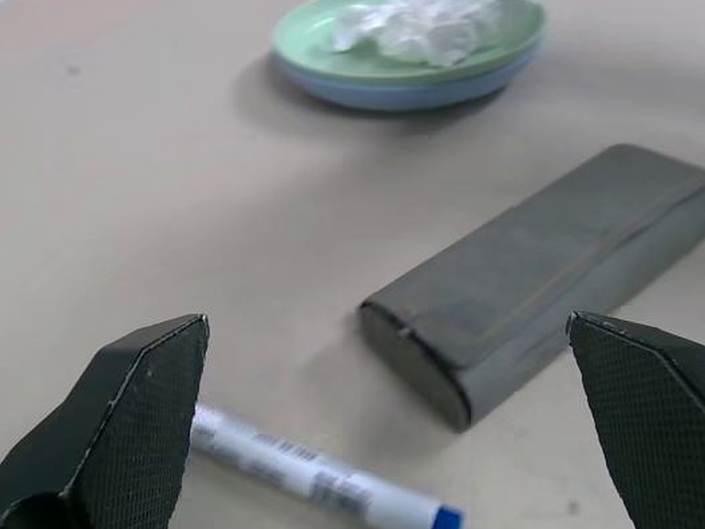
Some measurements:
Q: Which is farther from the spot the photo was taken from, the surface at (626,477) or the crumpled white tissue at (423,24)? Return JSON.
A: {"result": "crumpled white tissue at (423,24)"}
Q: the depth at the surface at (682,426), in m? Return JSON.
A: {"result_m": 0.067}
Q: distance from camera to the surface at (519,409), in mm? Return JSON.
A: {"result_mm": 180}
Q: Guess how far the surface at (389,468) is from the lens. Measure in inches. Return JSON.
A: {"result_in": 6.7}
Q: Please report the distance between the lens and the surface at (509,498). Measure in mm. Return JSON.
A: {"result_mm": 157}
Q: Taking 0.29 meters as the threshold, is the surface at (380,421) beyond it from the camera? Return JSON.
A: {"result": false}
